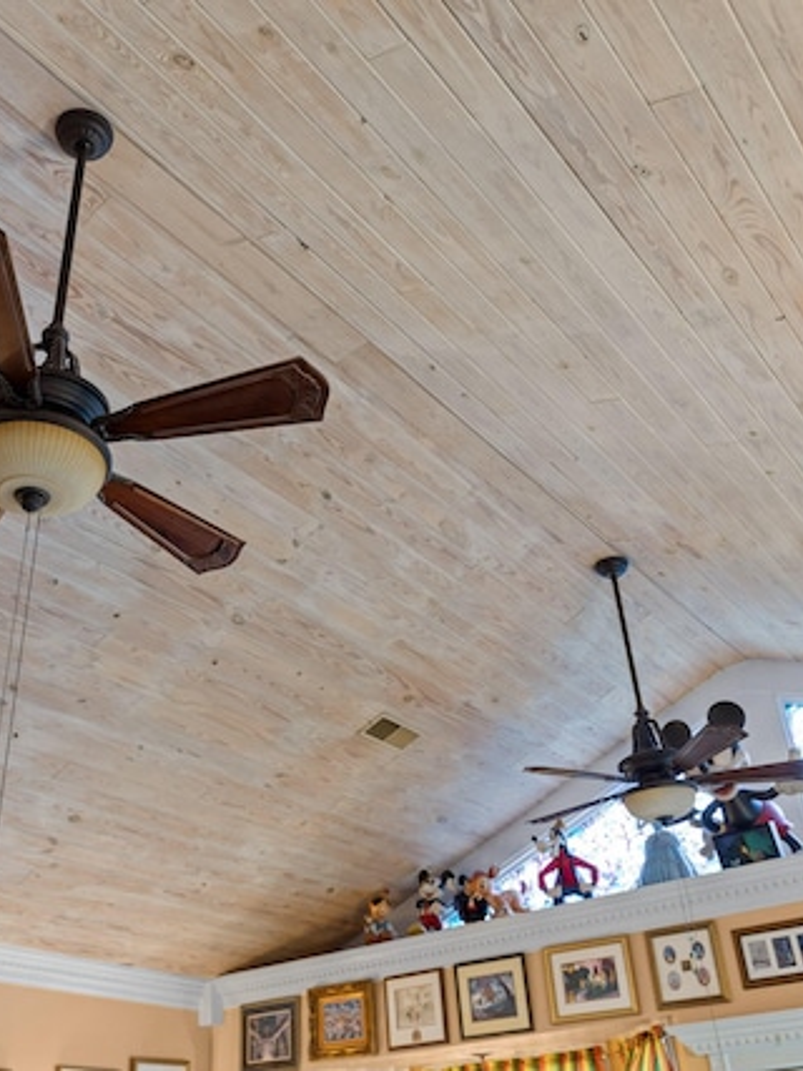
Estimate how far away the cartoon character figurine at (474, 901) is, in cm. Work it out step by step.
Endpoints: (476, 871), (476, 923)
Physical size ≈ 26.3 cm
Size in pixels = 923 - 871 = 52 px
Focal length ≈ 1070 px
Distance = focal length * physical size / size in pixels = 1070 * 26.3 / 52 = 541.2 cm
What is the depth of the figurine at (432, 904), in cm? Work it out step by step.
Endpoints: (429, 869), (422, 931)
Physical size ≈ 32.6 cm
Size in pixels = sqrt((429 - 422)^2 + (931 - 869)^2) = 62 px
Distance = focal length * physical size / size in pixels = 1070 * 32.6 / 62 = 562.6 cm
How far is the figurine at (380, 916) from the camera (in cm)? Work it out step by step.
Endpoints: (377, 891), (384, 942)
Physical size ≈ 27.2 cm
Size in pixels = sqrt((384 - 377)^2 + (942 - 891)^2) = 51 px
Distance = focal length * physical size / size in pixels = 1070 * 27.2 / 51 = 570.7 cm
